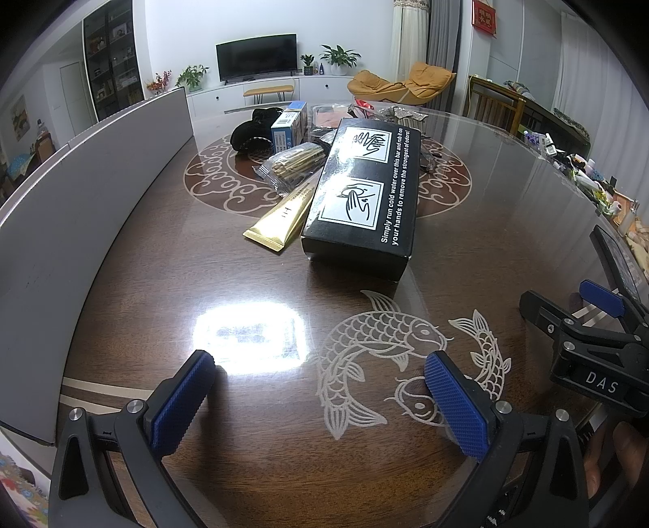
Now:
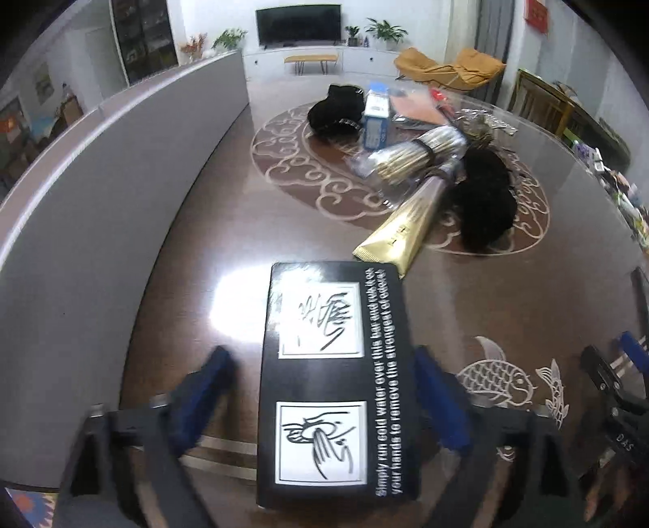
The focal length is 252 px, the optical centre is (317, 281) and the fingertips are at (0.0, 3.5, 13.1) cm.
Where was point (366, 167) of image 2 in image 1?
[266, 169]
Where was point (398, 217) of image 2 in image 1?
[286, 203]
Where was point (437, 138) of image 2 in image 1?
[334, 134]
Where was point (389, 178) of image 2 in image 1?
[283, 174]
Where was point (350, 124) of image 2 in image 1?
[264, 139]
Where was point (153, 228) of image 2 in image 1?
[95, 239]
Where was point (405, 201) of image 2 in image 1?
[295, 189]
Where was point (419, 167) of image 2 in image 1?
[315, 162]
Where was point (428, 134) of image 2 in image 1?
[329, 133]
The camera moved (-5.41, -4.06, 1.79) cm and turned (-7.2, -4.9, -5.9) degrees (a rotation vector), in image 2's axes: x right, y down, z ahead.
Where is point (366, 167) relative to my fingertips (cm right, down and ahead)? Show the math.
In image 1: (266, 169)
Lens distortion: too large to triangulate
Estimated depth ≈ 17.5 cm
Right of the camera ≈ 3.7 cm
Down from the camera ≈ -8.7 cm
From the fingertips = (right, down, depth) - fingertips = (3.7, -8.7, 17.5) - (0.0, 3.5, 13.1) = (3.7, -12.2, 4.4) cm
Is that point where the fingertips would close? no
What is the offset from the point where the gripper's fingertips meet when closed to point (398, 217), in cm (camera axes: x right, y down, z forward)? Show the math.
In image 1: (286, 203)
Lens distortion: too large to triangulate
Estimated depth ≈ 15.5 cm
Right of the camera ≈ 5.3 cm
Down from the camera ≈ -4.2 cm
From the fingertips = (right, down, depth) - fingertips = (5.3, -4.2, 15.5) - (0.0, 3.5, 13.1) = (5.3, -7.7, 2.4) cm
Is that point where the fingertips would close? no
